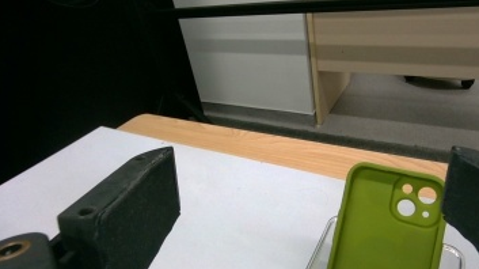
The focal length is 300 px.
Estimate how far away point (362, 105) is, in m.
1.80
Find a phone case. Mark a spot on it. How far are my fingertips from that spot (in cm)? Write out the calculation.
Where the fingertips would meet: at (307, 156), depth ≈ 11.2 cm
Phone case: at (390, 231), depth ≈ 22.5 cm
Forward = object depth − fingertip depth = 22.5 − 11.2 = 11.3 cm
Right of the fingertips ≈ 7.2 cm
Down from the fingertips ≈ 6.4 cm
Total distance = √(forward² + right² + down²) = √(11.3² + 7.2² + 6.4²) = 14.8 cm
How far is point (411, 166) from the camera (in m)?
0.42
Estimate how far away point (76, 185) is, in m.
0.46
